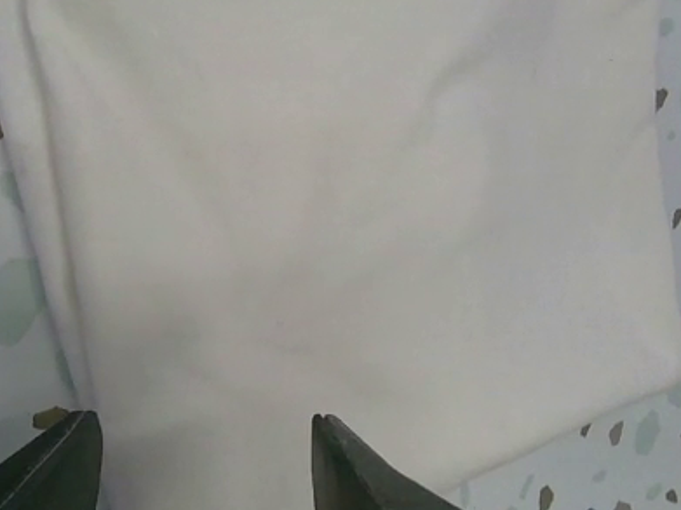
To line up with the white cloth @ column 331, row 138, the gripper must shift right.
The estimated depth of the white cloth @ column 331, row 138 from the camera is 217 mm.
